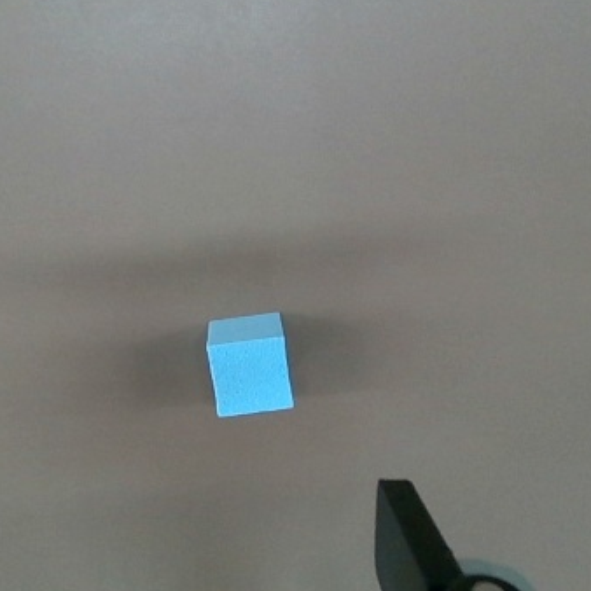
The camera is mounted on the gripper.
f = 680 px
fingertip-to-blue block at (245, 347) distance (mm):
339
